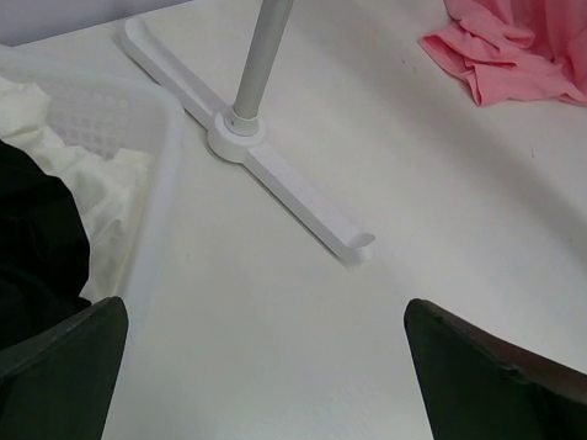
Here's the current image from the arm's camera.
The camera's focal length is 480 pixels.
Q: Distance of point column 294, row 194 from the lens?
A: Around 47.1 centimeters
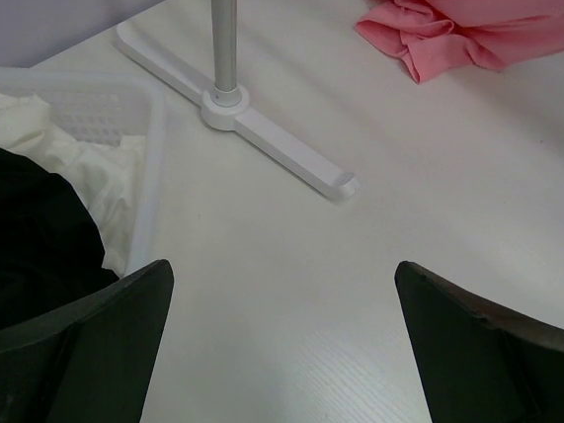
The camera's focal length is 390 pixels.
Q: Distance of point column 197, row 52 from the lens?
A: Around 52.0 centimeters
